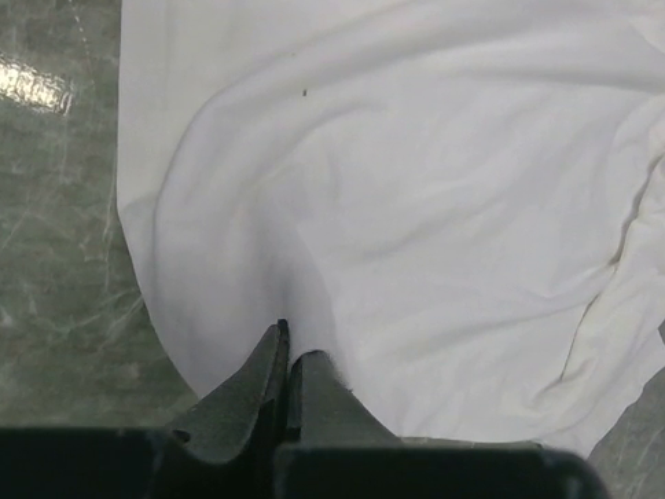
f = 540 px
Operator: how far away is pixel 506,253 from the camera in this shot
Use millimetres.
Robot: Close to 398 millimetres.
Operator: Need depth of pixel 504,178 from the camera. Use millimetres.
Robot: Looks like 388 millimetres.
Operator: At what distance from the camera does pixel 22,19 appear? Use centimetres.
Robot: Somewhere near 23.1 centimetres.
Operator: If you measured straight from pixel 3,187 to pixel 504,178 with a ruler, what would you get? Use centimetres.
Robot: 31.0 centimetres or so.
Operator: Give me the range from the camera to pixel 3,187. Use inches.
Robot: Around 9.2 inches.
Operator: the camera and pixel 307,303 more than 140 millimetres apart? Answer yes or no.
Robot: Yes.
